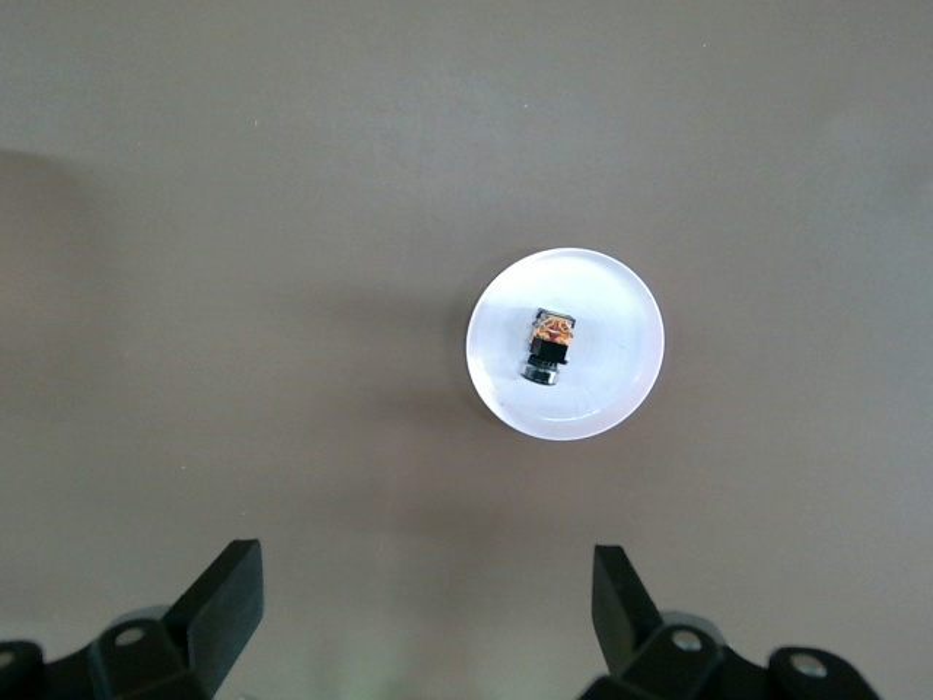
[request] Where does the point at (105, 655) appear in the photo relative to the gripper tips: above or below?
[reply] Below.
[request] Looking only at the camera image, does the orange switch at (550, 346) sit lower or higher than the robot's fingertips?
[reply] Higher.
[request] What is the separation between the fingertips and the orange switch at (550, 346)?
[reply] 37.2 centimetres.
